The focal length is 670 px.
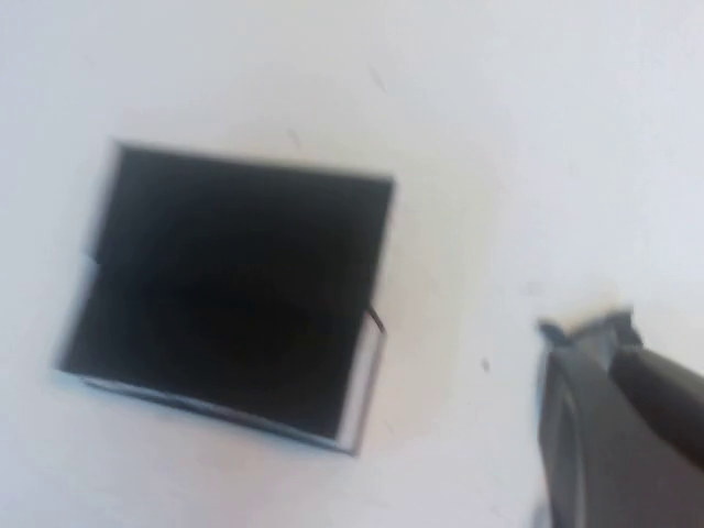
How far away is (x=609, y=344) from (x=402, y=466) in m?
0.12

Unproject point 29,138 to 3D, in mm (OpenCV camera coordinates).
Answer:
(-230, -101, 483)

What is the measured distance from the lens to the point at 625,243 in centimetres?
35.3

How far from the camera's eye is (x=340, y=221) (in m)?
0.35

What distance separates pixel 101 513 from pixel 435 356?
20.8 centimetres

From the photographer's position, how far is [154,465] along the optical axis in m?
0.38

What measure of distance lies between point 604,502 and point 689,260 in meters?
0.31

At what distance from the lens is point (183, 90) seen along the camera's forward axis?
0.46 m

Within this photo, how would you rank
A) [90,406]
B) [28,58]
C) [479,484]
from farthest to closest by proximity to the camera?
1. [28,58]
2. [90,406]
3. [479,484]

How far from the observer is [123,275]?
378 millimetres

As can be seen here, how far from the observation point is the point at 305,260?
1.140 feet

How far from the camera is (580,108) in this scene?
38.1 cm

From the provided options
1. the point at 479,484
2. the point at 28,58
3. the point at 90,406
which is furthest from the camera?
the point at 28,58

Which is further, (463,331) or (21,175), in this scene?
(21,175)

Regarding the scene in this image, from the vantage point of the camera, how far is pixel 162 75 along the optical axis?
46.7 centimetres

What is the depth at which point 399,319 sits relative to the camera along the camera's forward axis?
374 millimetres

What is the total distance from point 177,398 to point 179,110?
206 mm

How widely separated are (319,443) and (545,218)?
0.570ft

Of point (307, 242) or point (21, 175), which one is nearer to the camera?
point (307, 242)

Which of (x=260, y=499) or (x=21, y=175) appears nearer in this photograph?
(x=260, y=499)

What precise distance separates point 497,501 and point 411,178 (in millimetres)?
185

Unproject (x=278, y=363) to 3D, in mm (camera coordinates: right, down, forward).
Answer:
(-36, 43, 337)

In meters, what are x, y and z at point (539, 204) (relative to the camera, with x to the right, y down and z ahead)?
(0.105, -0.041, 0.372)
